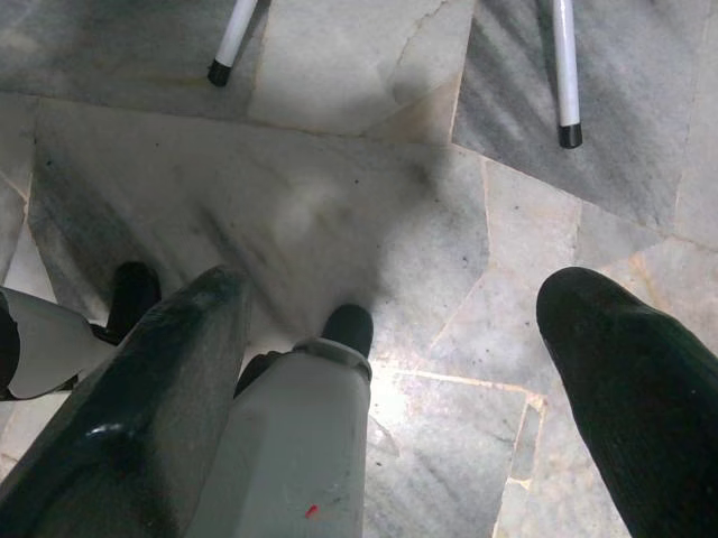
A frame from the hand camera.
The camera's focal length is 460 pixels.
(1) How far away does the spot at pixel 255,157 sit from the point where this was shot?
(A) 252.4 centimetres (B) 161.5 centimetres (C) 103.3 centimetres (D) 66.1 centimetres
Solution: D
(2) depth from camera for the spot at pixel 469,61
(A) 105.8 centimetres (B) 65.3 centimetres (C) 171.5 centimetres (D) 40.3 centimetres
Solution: B
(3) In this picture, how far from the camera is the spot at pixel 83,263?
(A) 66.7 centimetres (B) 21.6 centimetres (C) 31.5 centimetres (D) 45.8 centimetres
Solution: A
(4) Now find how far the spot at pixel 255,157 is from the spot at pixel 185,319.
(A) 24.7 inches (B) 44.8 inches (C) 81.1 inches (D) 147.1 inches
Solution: A
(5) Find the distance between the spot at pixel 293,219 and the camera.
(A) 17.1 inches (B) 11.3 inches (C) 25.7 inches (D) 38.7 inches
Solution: C
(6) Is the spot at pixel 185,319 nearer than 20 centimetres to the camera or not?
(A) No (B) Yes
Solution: B
